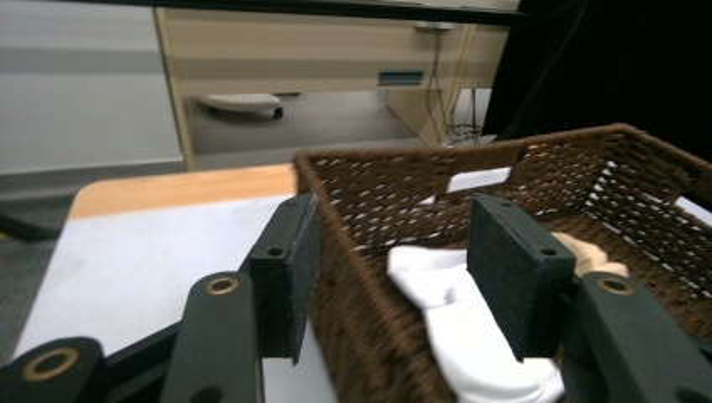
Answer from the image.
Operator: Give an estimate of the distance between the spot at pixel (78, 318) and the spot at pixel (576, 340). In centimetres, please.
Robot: ~33.6 cm.
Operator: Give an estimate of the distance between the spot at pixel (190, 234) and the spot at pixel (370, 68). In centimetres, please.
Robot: ~129.7 cm.
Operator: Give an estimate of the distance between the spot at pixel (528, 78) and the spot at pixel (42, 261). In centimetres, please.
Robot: ~182.7 cm.
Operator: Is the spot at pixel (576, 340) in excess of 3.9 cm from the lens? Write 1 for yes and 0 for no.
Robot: 1
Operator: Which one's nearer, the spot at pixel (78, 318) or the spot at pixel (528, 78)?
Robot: The spot at pixel (78, 318).
